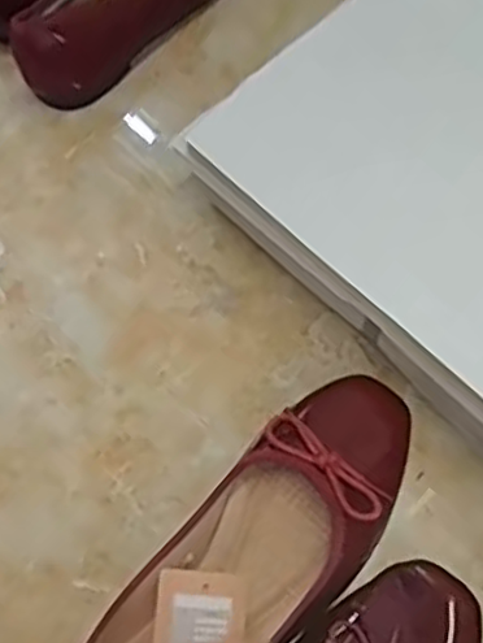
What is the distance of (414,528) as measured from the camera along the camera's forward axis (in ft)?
1.381

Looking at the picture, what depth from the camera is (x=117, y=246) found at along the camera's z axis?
1.648 ft

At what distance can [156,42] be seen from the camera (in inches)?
22.05

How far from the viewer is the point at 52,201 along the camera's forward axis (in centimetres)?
51.5

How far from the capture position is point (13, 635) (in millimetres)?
400

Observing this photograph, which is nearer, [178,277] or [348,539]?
[348,539]

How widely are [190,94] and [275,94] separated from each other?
0.401ft

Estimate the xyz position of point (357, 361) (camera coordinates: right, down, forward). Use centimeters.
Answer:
(6.7, 2.4, 46.8)

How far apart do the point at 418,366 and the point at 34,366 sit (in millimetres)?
218

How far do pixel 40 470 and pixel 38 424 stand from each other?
0.028m

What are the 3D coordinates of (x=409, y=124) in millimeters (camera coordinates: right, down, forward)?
(98, -114, 490)

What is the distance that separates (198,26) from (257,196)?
161 mm

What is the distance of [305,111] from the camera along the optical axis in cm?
47.2

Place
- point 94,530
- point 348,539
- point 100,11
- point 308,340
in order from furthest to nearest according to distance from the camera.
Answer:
1. point 100,11
2. point 308,340
3. point 94,530
4. point 348,539

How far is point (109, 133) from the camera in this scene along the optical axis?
542mm

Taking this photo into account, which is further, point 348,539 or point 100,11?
point 100,11

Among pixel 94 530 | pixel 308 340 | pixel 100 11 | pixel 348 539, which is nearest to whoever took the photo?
pixel 348 539

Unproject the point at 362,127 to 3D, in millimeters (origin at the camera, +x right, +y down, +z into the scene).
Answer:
(70, -111, 484)

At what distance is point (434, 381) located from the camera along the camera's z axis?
454 mm

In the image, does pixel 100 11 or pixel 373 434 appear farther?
pixel 100 11

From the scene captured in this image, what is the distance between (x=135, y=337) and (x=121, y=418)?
50mm

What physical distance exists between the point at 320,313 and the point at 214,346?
0.214ft

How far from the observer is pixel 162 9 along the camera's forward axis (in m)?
0.553
